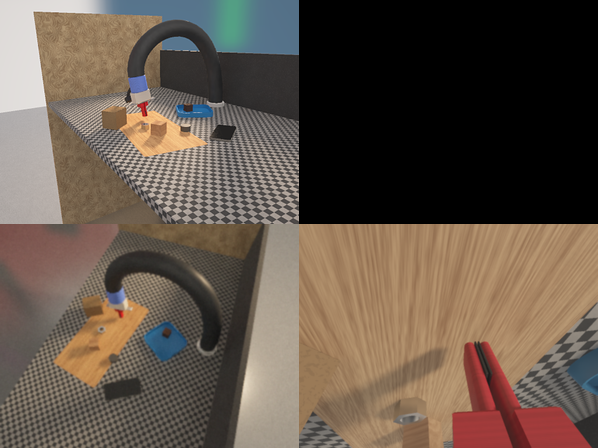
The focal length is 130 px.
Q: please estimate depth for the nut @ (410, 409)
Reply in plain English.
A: The nut @ (410, 409) sits about 13.9 cm away.
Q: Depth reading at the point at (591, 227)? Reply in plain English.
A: The camera is 6.6 cm from the point at (591, 227).
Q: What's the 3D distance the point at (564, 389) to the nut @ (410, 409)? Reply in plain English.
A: Looks like 26.0 cm.
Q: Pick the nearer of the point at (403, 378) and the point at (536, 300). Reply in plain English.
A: I'd say the point at (536, 300).
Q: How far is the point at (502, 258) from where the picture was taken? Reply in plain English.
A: It's roughly 6.8 cm from the lens.
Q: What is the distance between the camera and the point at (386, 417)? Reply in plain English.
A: That's 17.4 cm.
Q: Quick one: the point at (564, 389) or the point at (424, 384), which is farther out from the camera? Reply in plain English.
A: I think the point at (564, 389).
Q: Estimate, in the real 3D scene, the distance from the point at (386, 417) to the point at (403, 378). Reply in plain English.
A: They're about 9.5 cm apart.
